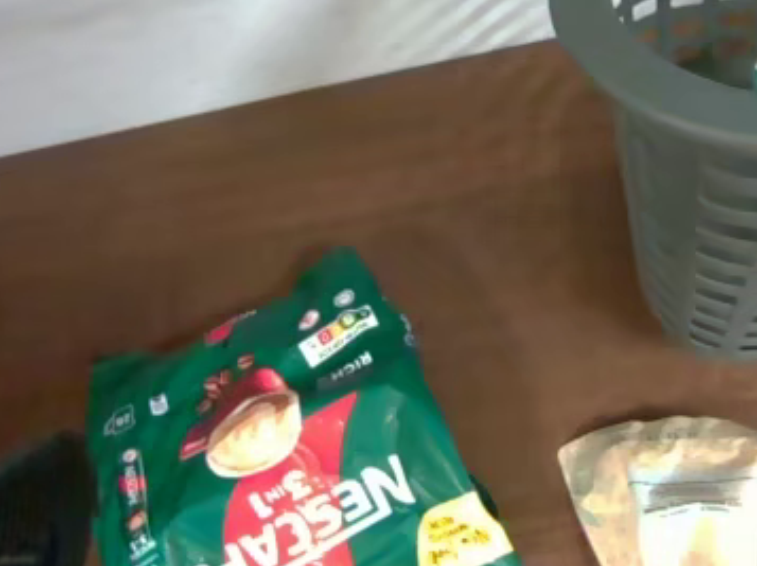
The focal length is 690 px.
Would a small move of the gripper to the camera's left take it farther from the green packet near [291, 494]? no
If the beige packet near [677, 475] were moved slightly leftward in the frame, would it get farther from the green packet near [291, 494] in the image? no
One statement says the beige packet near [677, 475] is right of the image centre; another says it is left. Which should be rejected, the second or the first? the second
